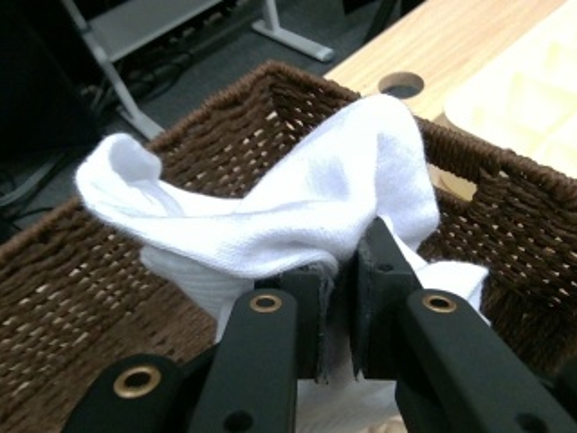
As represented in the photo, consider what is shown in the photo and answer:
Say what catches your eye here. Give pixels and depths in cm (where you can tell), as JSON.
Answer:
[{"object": "white knitted cloth", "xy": [291, 208]}, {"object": "brown woven basket", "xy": [561, 262], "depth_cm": 21.3}]

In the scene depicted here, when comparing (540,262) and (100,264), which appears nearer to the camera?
(540,262)

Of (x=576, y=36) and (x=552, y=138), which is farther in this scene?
(x=576, y=36)

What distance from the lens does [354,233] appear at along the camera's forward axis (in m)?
0.092

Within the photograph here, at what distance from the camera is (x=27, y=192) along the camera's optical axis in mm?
1385

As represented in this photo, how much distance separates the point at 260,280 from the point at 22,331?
245mm

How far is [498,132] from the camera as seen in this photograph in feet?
1.069

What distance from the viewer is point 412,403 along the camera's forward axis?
0.070m

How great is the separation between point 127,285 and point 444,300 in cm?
27.9

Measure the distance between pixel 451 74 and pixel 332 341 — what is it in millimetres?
415

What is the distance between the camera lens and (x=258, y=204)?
11.2 cm

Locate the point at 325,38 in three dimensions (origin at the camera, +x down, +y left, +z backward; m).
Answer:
(-0.780, -0.162, -1.711)

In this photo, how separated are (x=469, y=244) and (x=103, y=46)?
1.537 metres

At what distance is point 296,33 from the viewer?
5.826 ft

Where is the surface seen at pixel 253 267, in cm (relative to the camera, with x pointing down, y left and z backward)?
(1.2, 0.8, -8.8)

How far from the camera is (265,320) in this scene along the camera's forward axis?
6.8 centimetres

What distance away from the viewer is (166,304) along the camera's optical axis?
1.027ft

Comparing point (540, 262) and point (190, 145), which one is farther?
point (190, 145)
